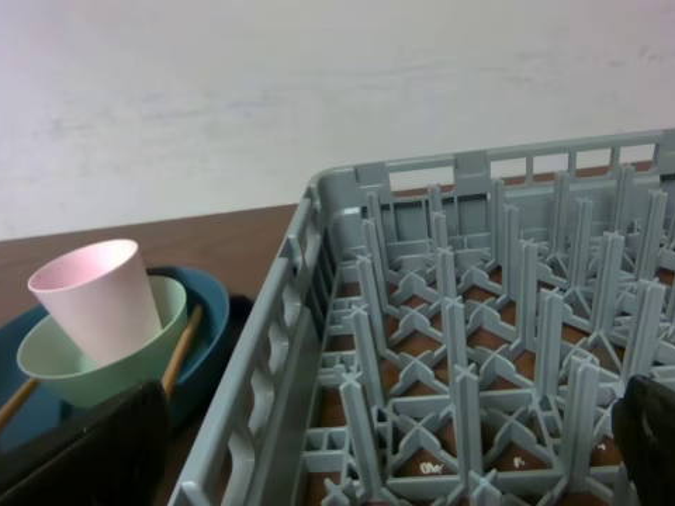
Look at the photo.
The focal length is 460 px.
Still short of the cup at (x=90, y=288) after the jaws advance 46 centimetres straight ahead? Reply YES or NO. NO.
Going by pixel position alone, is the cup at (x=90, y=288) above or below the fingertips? Above.
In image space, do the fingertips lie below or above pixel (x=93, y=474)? Above.
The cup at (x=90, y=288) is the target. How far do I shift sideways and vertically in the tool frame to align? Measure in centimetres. left by 20.5, down by 8.2
